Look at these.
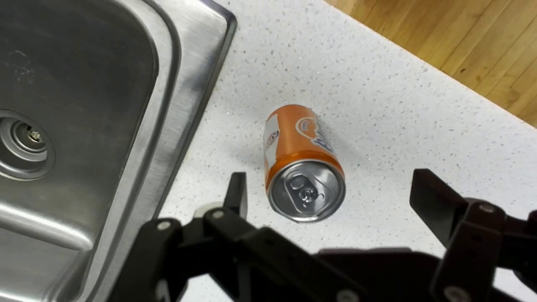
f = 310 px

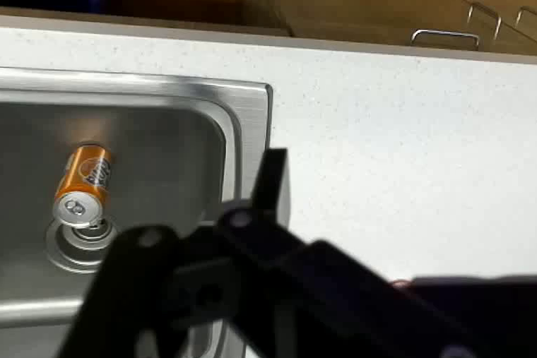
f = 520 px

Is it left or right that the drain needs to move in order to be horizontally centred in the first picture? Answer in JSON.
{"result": "right"}
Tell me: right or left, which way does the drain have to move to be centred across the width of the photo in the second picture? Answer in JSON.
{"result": "right"}
